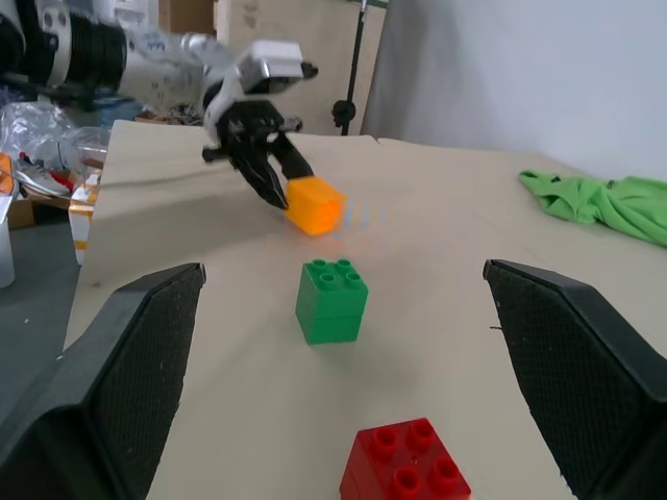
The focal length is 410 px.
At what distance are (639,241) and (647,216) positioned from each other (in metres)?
0.041

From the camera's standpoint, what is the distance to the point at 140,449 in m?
0.067

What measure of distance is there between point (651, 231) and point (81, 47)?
62.8 cm

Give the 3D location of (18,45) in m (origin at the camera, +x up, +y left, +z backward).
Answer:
(0.139, 0.209, -0.279)

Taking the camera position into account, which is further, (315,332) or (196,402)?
(315,332)

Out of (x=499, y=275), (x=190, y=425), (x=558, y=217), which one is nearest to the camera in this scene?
(x=499, y=275)

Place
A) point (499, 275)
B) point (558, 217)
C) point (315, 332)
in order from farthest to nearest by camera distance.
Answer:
point (558, 217) > point (315, 332) > point (499, 275)

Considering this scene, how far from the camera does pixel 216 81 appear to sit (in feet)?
1.202

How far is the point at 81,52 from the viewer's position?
0.303 m

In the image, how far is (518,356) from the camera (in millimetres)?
88

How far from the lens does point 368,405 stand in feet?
0.693

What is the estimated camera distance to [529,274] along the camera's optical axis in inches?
3.38

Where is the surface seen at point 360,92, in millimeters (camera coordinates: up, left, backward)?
(470, -102, -1230)

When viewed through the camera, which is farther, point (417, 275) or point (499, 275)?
point (417, 275)

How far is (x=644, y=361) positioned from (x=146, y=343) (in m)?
0.079

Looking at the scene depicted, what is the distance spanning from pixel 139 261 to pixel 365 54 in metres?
1.079

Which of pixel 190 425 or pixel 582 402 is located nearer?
pixel 582 402

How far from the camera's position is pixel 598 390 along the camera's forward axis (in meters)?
0.064

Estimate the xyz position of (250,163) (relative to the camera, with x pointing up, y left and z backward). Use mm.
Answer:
(73, 64, -348)

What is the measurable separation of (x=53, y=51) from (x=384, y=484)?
34.4cm

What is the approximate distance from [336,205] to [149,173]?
0.709 feet

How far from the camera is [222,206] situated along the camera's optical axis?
0.387 m

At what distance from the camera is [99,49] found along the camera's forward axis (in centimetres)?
31.1
